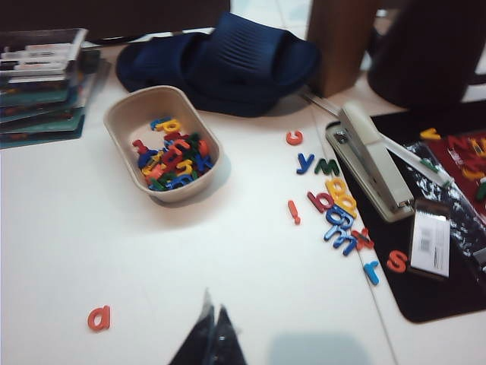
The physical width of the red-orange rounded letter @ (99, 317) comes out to 2.4 cm.
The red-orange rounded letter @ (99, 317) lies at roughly 36.5 cm from the camera.
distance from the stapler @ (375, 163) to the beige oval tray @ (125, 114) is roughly 34.4 cm
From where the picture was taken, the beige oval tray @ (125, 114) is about 49.4 cm away.
